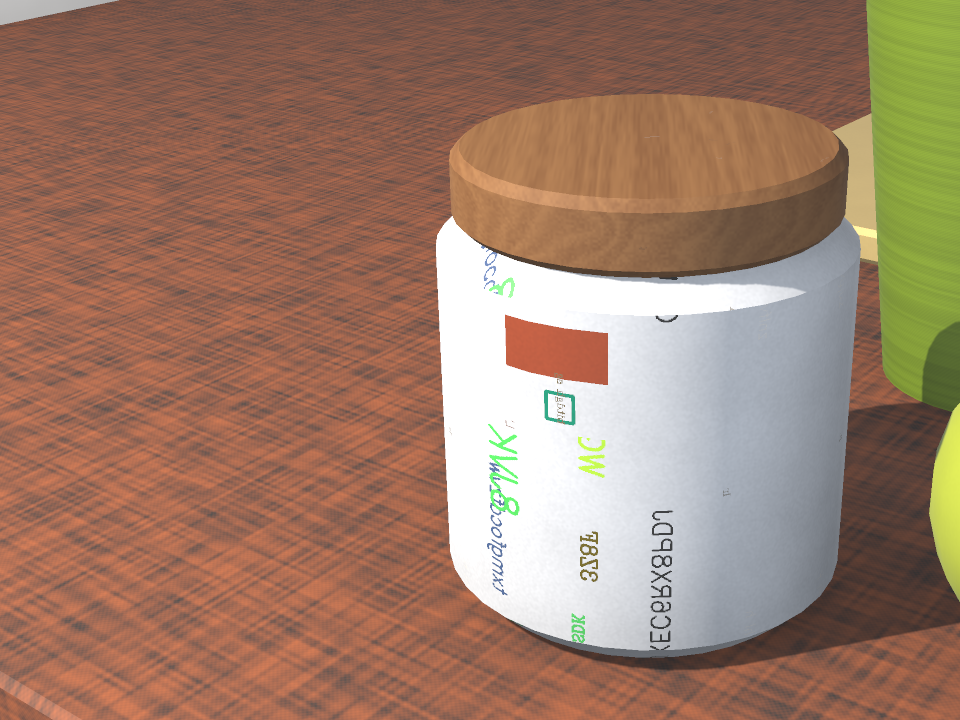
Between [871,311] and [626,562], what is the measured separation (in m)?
0.21

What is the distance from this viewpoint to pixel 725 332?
0.27 meters

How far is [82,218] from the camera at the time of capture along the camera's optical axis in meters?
0.58

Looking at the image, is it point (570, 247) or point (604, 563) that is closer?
point (570, 247)

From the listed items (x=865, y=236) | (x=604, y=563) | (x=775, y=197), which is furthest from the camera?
(x=865, y=236)

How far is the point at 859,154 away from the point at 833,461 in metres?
0.30

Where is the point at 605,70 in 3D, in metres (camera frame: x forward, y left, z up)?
(0.771, -0.065, 0.149)

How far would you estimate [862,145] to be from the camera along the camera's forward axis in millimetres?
590

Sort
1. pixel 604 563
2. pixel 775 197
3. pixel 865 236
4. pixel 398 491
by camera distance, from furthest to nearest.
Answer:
pixel 865 236 → pixel 398 491 → pixel 604 563 → pixel 775 197

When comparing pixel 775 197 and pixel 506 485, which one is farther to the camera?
pixel 506 485

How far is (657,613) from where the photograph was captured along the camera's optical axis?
11.52 inches

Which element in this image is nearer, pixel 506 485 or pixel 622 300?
pixel 622 300

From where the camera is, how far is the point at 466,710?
0.952 ft

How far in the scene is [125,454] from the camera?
394mm

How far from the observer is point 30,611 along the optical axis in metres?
0.33

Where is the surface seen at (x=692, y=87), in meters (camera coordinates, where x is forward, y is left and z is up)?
(0.733, -0.104, 0.133)

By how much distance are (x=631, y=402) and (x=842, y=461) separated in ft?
0.20

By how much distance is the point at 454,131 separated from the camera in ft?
2.21

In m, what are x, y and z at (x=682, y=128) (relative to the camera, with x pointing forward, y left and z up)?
(0.305, -0.041, 0.047)

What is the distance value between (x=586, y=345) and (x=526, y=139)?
0.05 meters

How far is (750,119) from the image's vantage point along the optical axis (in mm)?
310

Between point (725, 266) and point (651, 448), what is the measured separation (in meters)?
0.04

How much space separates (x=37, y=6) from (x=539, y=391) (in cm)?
76.8
